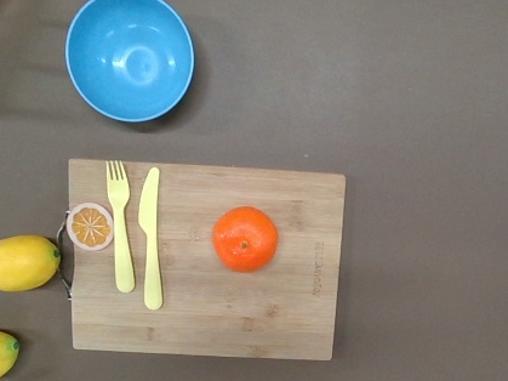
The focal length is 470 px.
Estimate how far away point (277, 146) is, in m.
0.572
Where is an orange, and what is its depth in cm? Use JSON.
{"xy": [244, 233], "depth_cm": 51.9}
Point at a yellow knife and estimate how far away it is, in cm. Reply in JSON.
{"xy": [147, 212], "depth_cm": 56.2}
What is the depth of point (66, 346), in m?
0.603
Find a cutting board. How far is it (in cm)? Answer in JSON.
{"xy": [270, 312], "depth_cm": 59.3}
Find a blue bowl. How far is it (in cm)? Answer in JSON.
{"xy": [127, 45], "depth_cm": 53.3}
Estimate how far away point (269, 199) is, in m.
0.570
